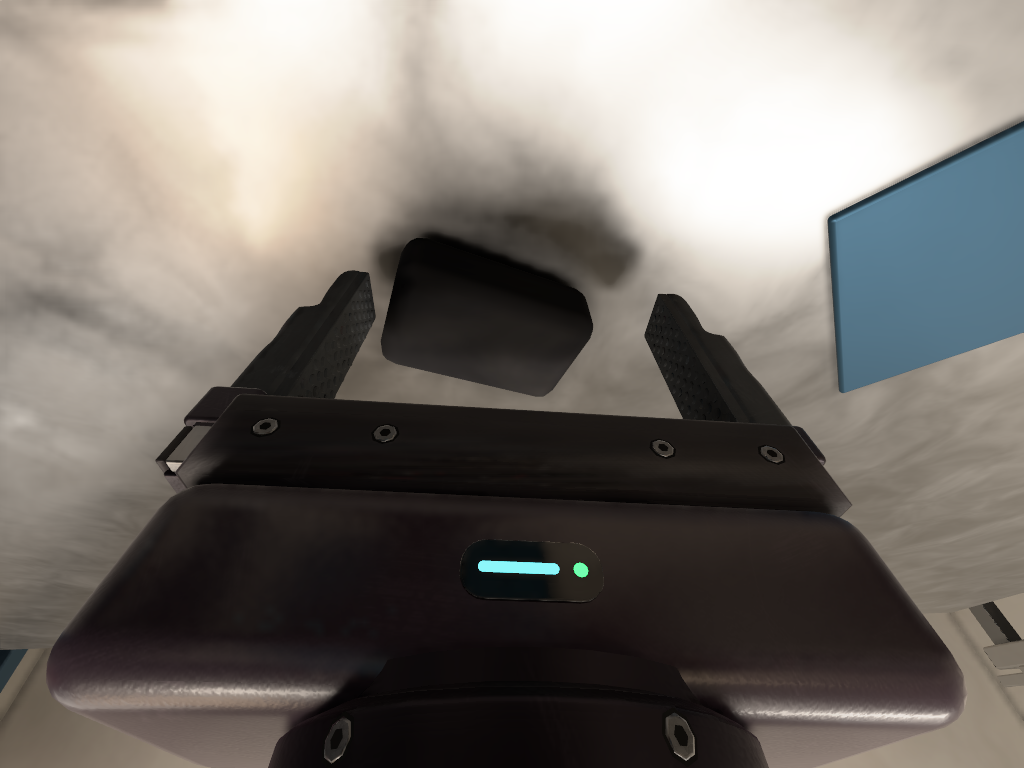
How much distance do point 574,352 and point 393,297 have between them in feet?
0.242

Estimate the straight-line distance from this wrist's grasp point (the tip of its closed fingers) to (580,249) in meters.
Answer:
0.036

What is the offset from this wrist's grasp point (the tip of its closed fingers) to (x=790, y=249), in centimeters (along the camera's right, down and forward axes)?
(11.5, -2.5, 0.7)

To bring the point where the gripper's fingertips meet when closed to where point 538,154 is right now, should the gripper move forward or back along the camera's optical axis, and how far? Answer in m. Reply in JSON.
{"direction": "back", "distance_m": 0.025}

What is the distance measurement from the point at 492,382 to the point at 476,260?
5.2 centimetres

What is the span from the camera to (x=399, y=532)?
2.23 inches

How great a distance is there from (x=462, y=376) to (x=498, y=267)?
48mm

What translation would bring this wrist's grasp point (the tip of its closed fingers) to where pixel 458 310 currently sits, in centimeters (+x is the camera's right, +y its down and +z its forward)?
(-2.0, 0.5, -1.5)

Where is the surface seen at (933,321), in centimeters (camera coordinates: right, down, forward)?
(20.6, -3.1, 19.7)

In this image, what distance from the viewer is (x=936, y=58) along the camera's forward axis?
122 mm

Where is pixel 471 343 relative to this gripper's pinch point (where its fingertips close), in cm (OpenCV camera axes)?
(-1.7, 1.5, -0.2)

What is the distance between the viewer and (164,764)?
5.374ft

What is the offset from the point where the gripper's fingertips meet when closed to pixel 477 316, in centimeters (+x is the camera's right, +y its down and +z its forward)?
(-1.4, 0.6, -1.2)

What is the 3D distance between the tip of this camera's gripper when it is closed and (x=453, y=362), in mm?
34

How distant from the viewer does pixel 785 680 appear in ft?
0.154

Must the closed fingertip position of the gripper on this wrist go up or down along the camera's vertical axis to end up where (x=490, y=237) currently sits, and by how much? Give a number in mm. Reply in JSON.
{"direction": "up", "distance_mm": 26}

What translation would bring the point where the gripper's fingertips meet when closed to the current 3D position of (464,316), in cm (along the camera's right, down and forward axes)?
(-1.8, 0.7, -1.2)

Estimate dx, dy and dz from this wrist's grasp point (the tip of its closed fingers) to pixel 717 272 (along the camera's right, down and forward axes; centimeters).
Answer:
(8.8, -1.7, 1.4)

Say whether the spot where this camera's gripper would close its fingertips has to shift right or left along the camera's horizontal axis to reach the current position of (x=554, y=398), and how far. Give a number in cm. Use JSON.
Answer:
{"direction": "right", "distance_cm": 2.4}

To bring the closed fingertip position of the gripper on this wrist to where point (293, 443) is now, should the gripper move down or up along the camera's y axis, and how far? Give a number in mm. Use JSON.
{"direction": "down", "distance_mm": 41}
